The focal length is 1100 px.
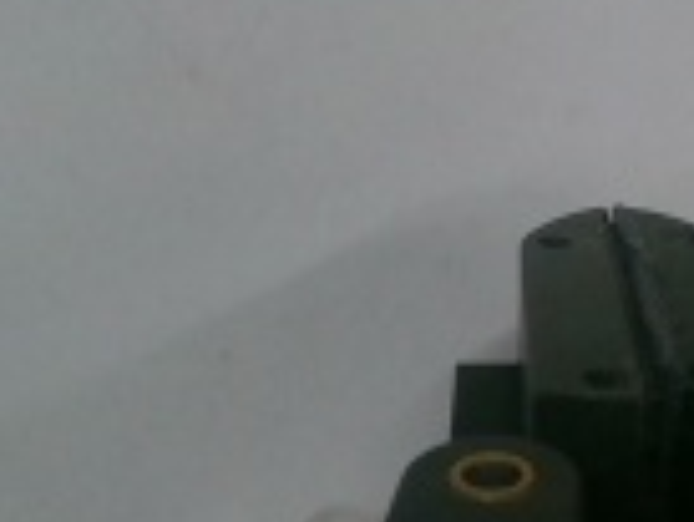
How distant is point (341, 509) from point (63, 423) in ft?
0.094

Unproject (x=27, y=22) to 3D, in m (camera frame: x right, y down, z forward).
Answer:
(-0.035, -0.027, 0.129)

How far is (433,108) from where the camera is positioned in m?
0.124

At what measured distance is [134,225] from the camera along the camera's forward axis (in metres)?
0.120

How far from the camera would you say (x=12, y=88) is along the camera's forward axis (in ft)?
0.415

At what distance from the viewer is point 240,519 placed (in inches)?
4.29

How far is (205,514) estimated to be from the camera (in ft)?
0.358

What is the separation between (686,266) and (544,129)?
0.037m

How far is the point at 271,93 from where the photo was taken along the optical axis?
0.126m

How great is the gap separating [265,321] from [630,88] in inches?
1.95

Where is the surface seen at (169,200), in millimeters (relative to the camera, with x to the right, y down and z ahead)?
(-18, -6, 121)

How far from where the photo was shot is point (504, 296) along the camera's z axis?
4.58 inches

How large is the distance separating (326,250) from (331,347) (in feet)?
0.035

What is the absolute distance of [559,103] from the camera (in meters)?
0.124

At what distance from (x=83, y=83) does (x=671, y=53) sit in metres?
0.067

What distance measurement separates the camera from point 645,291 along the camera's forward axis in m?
0.087

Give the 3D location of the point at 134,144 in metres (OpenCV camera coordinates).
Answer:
(-0.022, -0.013, 0.124)
